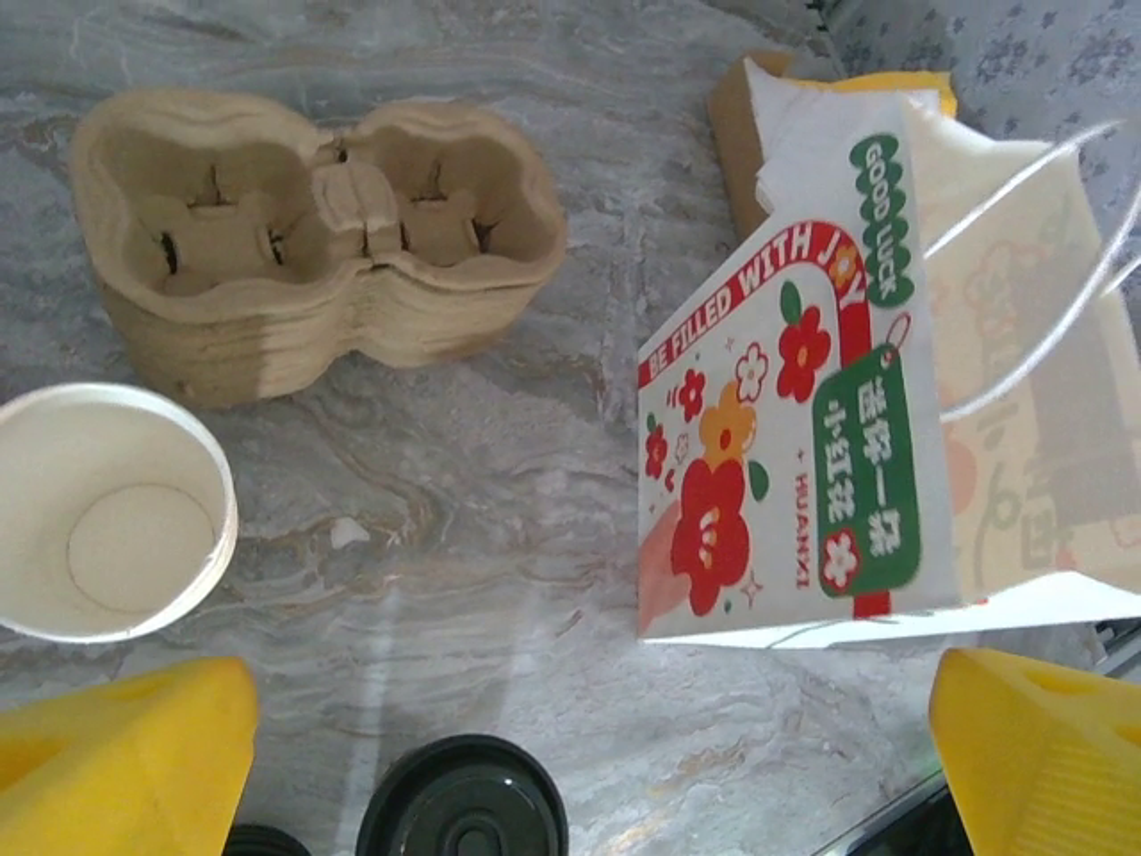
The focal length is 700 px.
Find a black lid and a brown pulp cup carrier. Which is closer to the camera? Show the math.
Black lid: pixel (469, 794), depth ≈ 28.5 cm
Brown pulp cup carrier: pixel (262, 245), depth ≈ 33.4 cm
Compare the depths: 28.5 < 33.4
Closer: black lid
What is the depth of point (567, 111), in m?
0.572
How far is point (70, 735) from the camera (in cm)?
7.0
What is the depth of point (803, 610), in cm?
28.8
